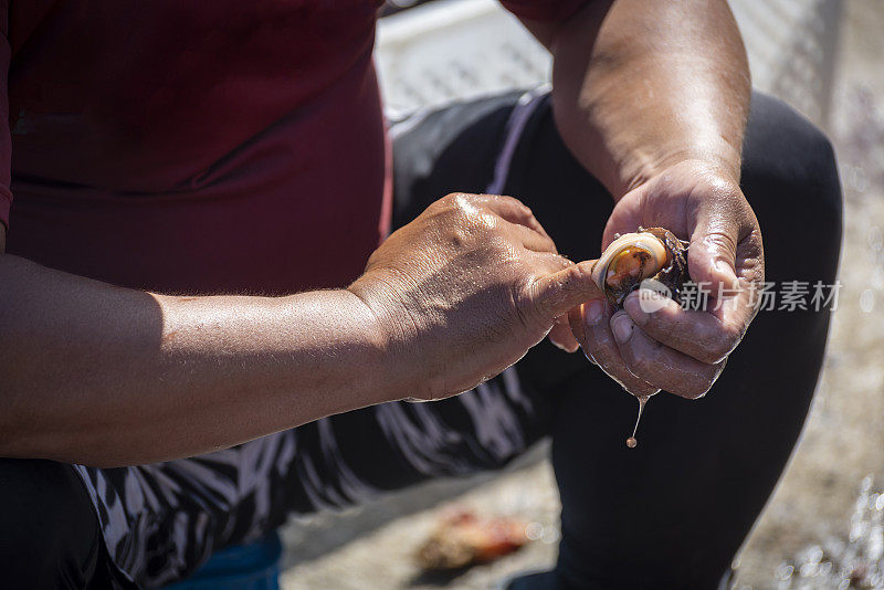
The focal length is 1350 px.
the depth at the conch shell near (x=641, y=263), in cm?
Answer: Around 68.6 centimeters
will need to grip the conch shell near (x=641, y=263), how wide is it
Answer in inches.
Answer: Around 2.0 inches
